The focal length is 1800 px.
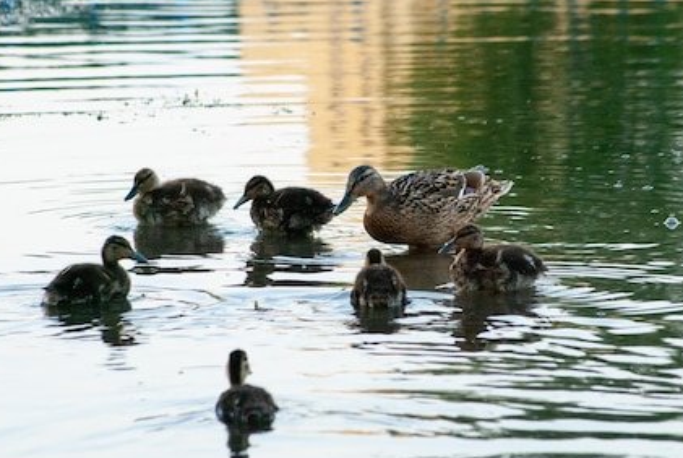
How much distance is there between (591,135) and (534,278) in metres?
6.59

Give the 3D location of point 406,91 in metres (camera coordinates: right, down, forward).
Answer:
(0.78, -1.64, 21.55)

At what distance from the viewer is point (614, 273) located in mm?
11950

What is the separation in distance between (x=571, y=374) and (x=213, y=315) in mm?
2579

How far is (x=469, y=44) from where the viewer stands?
2647 cm

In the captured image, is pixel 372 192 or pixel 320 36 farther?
pixel 320 36

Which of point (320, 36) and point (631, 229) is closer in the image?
point (631, 229)

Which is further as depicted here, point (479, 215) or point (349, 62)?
point (349, 62)

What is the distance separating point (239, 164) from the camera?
16893mm

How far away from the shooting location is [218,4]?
32.8 metres

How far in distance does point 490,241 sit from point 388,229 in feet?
2.60

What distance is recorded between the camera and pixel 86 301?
37.4ft

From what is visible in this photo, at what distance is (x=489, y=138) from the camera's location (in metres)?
18.0

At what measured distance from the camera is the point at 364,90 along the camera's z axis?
21673 mm

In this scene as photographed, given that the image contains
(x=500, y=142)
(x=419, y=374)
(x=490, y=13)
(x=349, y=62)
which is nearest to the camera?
(x=419, y=374)

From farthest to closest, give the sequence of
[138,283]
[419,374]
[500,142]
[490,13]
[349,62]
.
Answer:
[490,13]
[349,62]
[500,142]
[138,283]
[419,374]

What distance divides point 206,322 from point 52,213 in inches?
169

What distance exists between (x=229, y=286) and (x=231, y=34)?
16675 millimetres

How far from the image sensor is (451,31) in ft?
93.0

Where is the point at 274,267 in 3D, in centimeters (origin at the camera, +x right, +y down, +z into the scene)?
(-47, 27, 1283)

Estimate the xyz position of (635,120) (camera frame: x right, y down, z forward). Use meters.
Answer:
(3.08, -1.13, 18.85)

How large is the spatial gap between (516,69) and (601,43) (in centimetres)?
321

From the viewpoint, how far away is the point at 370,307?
36.1ft
